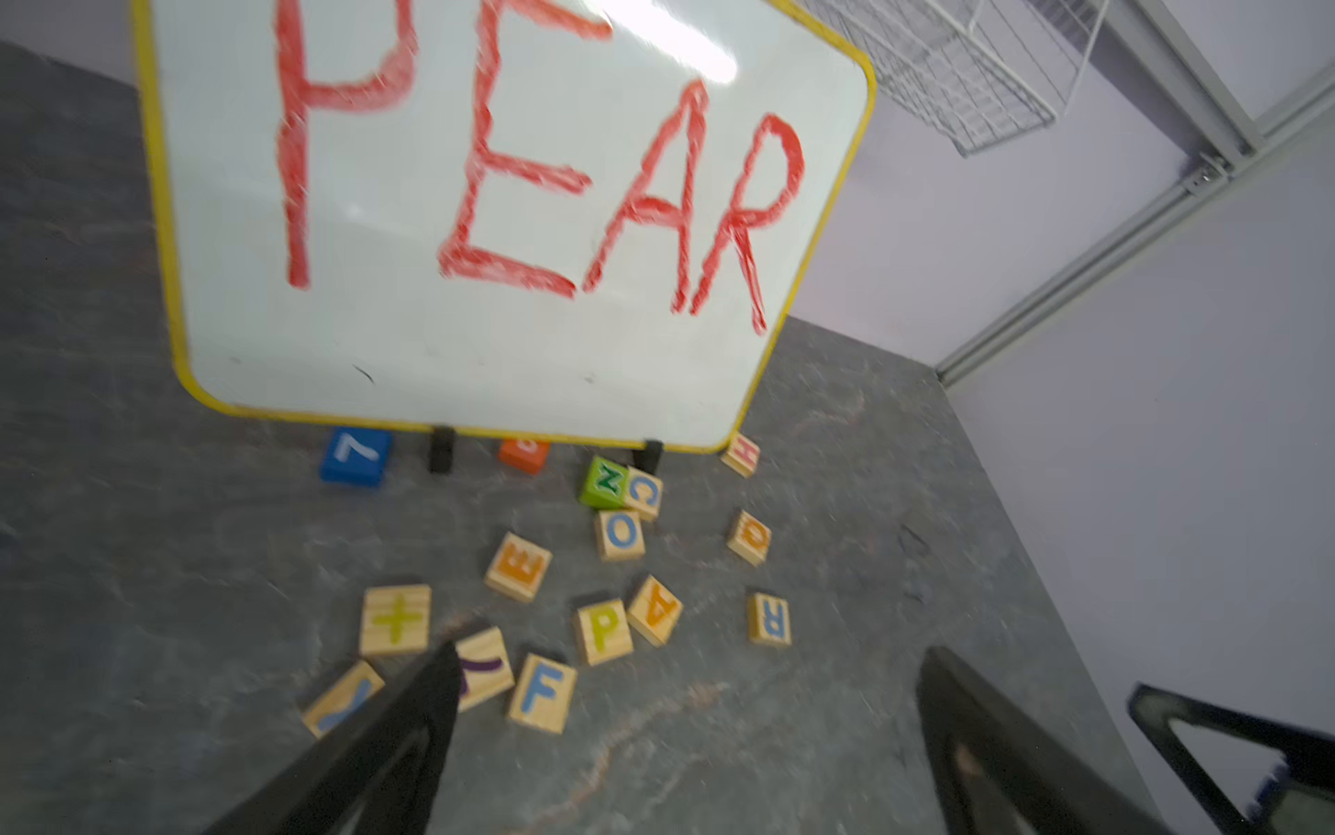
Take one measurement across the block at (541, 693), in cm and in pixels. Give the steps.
Actual span ≈ 3.0 cm
Edge pixels: (517, 686), (569, 701)
Span in pixels = √((569 − 517)² + (701 − 686)²) = 54 px
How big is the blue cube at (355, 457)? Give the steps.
Actual span ≈ 3.1 cm
Edge pixels: (352, 483), (359, 428)
Span in pixels = √((359 − 352)² + (483 − 428)²) = 55 px
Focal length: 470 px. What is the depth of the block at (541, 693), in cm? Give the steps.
Depth = focal length × actual span ÷ span in pixels = 470 × 3.0 ÷ 54 = 26.1 cm
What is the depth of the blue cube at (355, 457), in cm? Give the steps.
Depth = focal length × actual span ÷ span in pixels = 470 × 3.1 ÷ 55 = 26.5 cm
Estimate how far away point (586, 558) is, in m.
0.33
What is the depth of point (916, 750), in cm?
37.2
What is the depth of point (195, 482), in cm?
24.6
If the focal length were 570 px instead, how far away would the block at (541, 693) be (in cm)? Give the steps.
Depth = focal length × actual span ÷ span in pixels = 570 × 3.0 ÷ 54 = 31.7 cm
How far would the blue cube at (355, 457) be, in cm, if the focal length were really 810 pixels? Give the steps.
Depth = focal length × actual span ÷ span in pixels = 810 × 3.1 ÷ 55 = 45.7 cm
